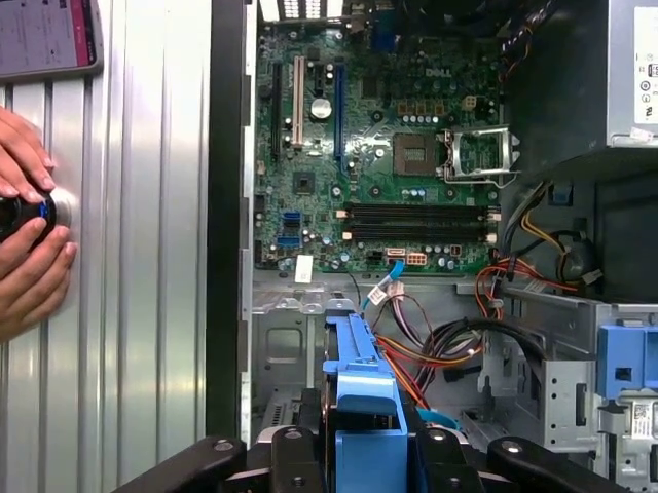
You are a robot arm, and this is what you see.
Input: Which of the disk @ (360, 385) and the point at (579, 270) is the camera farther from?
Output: The point at (579, 270) is more distant.
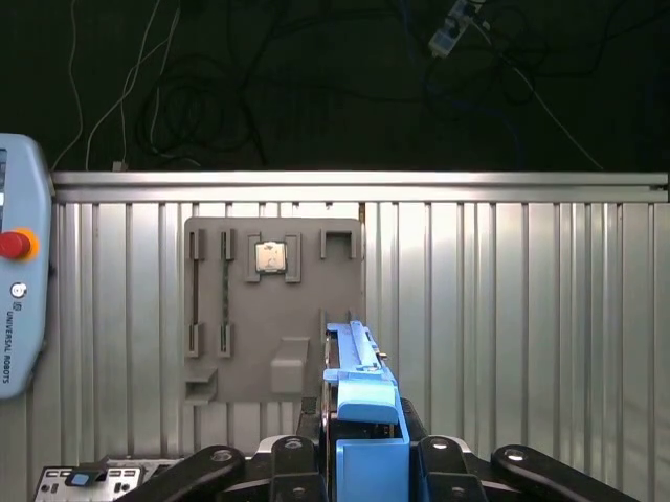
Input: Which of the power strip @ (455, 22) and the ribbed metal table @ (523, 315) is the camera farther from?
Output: The power strip is more distant.
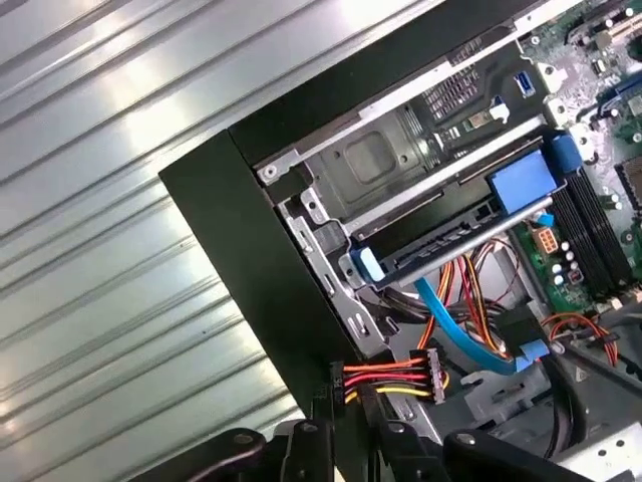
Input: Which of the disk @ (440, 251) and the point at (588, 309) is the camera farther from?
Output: The point at (588, 309) is more distant.
